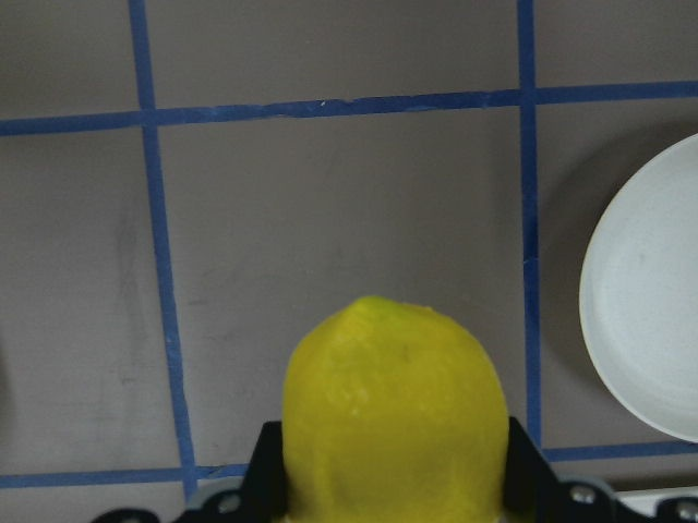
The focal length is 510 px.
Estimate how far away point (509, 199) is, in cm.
32.3
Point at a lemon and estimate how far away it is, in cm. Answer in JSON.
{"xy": [396, 422], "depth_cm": 13.2}
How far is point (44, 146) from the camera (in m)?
0.32
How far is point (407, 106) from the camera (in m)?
0.31
